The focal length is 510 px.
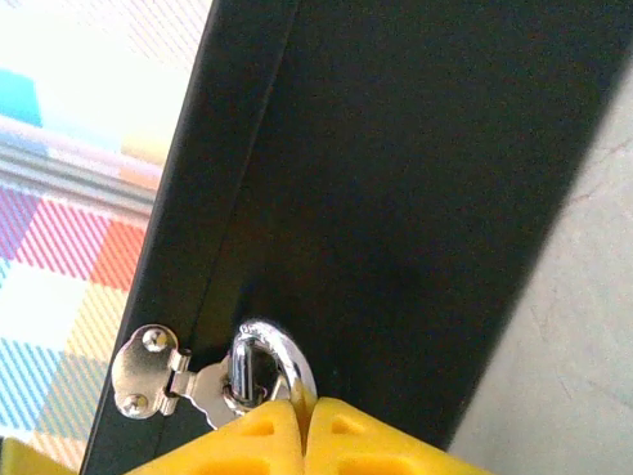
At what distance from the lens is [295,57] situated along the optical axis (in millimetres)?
99

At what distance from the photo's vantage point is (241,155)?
0.331 feet

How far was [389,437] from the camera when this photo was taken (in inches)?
2.96

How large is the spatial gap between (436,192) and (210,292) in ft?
0.177

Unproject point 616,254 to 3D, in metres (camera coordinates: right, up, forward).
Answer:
(0.060, -0.003, 0.103)

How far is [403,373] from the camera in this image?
124mm

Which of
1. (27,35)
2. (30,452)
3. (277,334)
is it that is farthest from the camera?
(27,35)

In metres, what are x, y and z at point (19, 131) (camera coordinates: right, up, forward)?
(-0.343, 0.122, 0.567)

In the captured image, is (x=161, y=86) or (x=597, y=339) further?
(x=161, y=86)

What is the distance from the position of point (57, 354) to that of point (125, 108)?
28.8 cm

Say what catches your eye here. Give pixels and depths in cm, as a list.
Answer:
- glossy black tin (404, 160): 10.9 cm
- padlock (265, 359): 10.3 cm

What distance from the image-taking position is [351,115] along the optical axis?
10.4 centimetres

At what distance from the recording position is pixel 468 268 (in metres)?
0.119

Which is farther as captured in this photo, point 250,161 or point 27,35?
point 27,35

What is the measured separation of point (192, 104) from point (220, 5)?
0.062 feet

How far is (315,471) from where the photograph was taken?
6.6 cm

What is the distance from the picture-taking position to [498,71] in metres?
0.109

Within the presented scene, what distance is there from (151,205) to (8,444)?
0.467 metres
